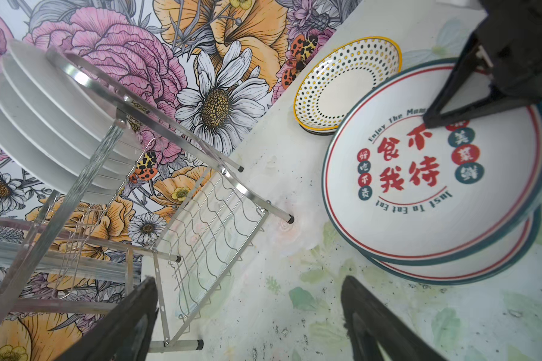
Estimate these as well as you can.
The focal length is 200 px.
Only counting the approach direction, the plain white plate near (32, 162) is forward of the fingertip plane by 136 millimetres.
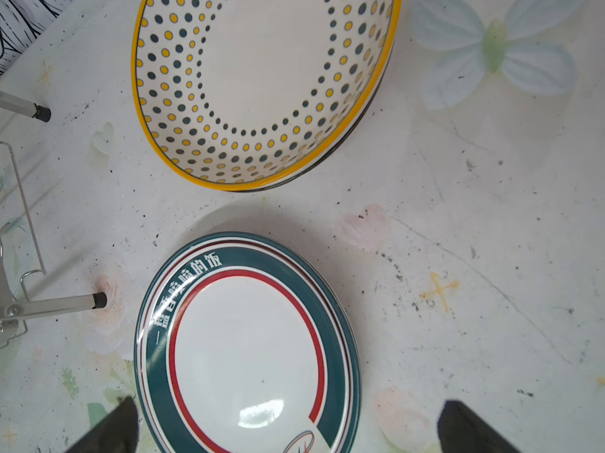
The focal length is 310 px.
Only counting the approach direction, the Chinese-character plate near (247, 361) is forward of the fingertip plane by 127 millimetres.
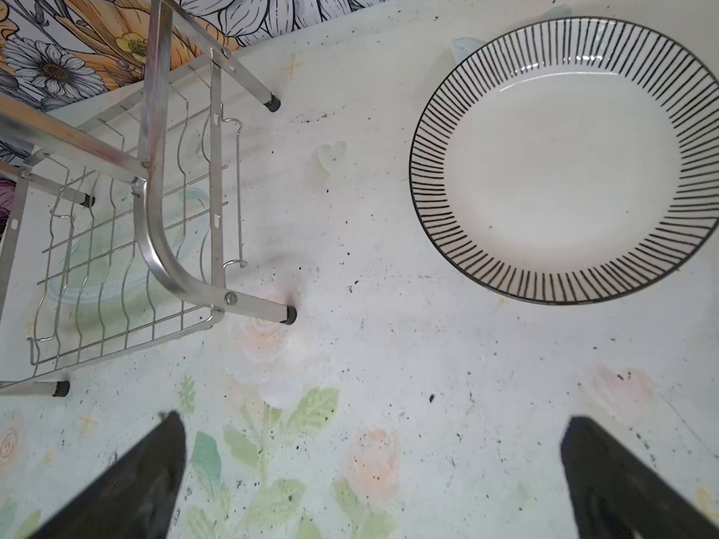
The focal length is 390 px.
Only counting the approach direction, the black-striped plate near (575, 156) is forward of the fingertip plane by 220 millimetres.
